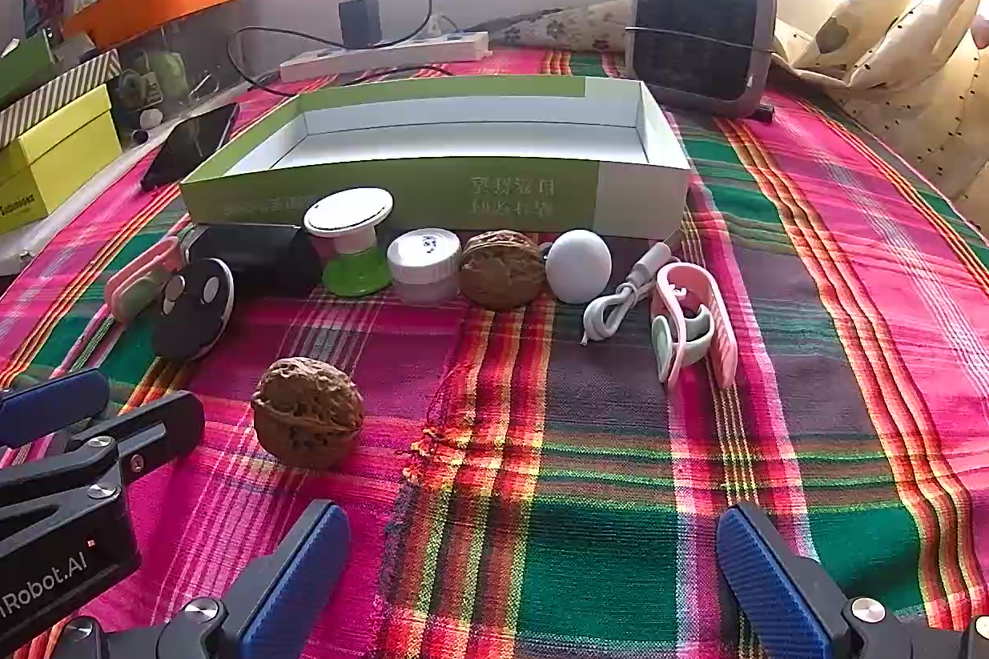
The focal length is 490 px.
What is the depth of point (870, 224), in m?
0.229
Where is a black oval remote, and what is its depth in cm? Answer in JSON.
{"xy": [194, 307], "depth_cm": 15.2}
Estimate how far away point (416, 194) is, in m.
0.192
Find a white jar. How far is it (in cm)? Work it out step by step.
Pixel: (423, 266)
Edge pixels: (388, 267), (456, 267)
Span in the image = 456 - 388 = 68 px
True span ≈ 2.3 cm
Depth = focal length * true span / span in the image = 490 * 2.3 / 68 = 16.6 cm
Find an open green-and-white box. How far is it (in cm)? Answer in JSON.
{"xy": [453, 190], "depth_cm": 19.1}
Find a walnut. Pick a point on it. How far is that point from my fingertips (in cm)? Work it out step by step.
Where the fingertips would meet: at (533, 509), depth ≈ 12.9 cm
Walnut: at (503, 270), depth ≈ 15.9 cm
Forward = object depth - fingertip depth = 15.9 - 12.9 = 3.0 cm
Right of the fingertips ≈ -0.9 cm
Down from the fingertips ≈ -7.0 cm
Straight-line distance = sqrt(forward^2 + right^2 + down^2) = sqrt(3.0^2 + (-0.9)^2 + (-7.0)^2) = 7.7 cm
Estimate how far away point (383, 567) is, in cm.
10.9
